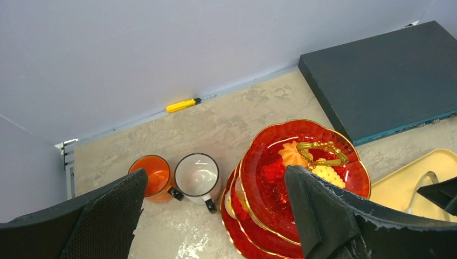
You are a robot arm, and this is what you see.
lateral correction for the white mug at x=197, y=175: Left
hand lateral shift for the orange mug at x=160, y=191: Left by 5in
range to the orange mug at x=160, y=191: 18in
